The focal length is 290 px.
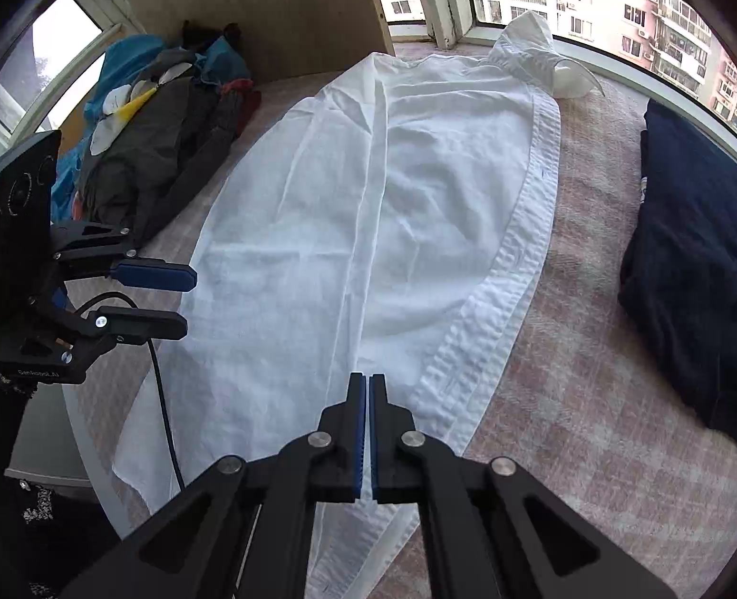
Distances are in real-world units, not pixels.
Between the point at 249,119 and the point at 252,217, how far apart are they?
0.231 meters

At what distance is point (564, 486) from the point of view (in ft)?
0.315

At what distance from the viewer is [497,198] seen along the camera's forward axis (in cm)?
15.4

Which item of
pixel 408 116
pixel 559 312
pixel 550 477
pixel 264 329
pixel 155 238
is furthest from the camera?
pixel 155 238

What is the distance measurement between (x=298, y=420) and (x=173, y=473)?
11.6cm

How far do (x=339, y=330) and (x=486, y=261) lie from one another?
0.085 metres

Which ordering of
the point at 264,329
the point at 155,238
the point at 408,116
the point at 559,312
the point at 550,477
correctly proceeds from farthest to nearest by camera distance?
the point at 155,238
the point at 408,116
the point at 264,329
the point at 559,312
the point at 550,477

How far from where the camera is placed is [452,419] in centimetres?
12.1

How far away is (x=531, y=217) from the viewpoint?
14.5 centimetres

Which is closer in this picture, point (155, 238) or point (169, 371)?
point (169, 371)

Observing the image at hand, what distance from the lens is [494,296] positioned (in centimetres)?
13.6

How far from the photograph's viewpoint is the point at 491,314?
13.3 centimetres

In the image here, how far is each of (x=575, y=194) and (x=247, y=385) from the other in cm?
23.4

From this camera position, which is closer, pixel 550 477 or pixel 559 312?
pixel 550 477

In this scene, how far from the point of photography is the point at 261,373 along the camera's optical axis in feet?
0.500

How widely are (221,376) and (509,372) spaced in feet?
0.521

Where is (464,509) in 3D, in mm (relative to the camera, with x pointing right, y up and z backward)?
(21, -47, -50)

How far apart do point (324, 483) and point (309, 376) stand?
0.281 feet

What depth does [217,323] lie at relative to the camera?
0.550 ft

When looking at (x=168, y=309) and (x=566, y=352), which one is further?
(x=168, y=309)

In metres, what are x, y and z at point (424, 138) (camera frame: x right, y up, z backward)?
(0.039, 0.113, -0.180)

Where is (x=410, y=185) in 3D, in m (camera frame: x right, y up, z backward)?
(0.026, 0.071, -0.171)

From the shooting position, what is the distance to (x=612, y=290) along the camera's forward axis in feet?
0.394
